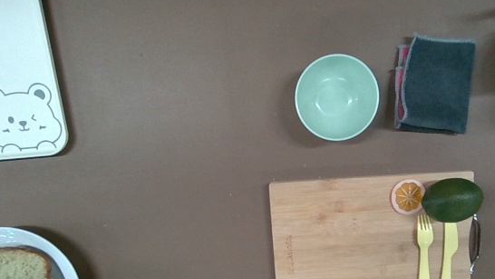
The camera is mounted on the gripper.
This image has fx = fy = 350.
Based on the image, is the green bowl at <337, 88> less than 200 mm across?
Yes.
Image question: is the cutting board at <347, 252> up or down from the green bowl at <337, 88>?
Down.
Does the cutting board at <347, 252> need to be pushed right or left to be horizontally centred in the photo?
Left.
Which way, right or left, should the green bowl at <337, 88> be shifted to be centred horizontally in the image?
Left.
